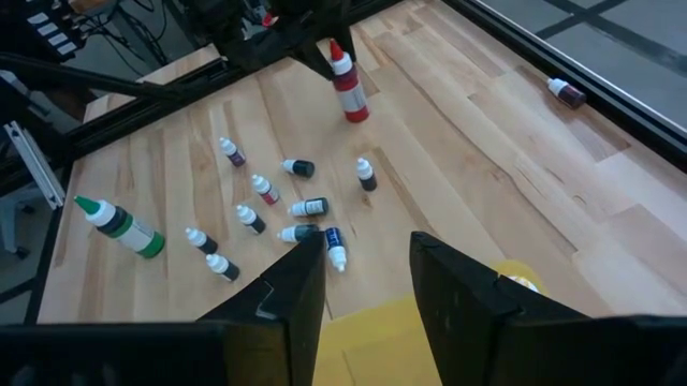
From the camera's perspective on the wrist, up or down to point at the red-topped bottle at 347,82? Answer: Up, in the camera frame.
how far in front of the tool tip is the red-topped bottle at 347,82, along the approach
Roughly is fine. Answer: 36 cm or so.
